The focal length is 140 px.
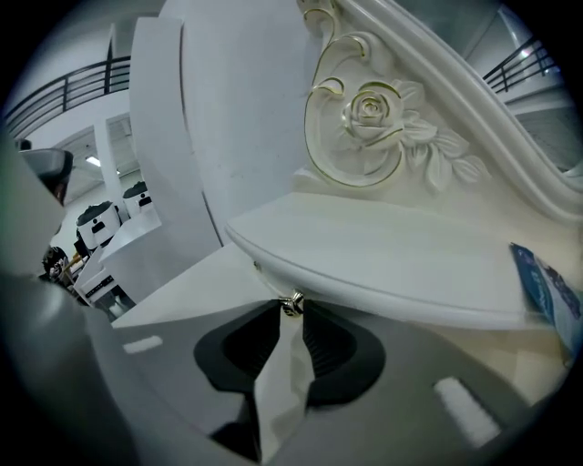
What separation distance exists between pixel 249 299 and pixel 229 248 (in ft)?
0.456

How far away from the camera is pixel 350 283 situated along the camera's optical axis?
0.062m

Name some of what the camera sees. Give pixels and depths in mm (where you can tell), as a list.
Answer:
- raised shelf [393,256]: 73 mm
- blue packet [547,292]
- small metal drawer knob [292,303]

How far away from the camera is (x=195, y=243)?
0.657 metres

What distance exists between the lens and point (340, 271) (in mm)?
70

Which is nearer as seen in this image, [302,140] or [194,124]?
[302,140]

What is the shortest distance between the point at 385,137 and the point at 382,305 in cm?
13.8

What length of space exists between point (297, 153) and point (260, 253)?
0.696 feet

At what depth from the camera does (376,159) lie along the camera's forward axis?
120 millimetres

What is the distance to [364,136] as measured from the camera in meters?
0.109

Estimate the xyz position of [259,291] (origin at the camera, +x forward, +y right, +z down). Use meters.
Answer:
(0.168, -0.042, 0.078)

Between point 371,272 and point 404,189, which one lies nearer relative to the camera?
point 371,272

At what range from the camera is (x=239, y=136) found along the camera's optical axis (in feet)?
0.987

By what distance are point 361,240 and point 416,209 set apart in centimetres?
9.5

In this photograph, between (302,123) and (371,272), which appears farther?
(302,123)

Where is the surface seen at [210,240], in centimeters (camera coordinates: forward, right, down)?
(72.8, -46.8, 5.1)

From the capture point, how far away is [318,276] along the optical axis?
0.070 metres

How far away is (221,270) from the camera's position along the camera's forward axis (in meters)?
0.210
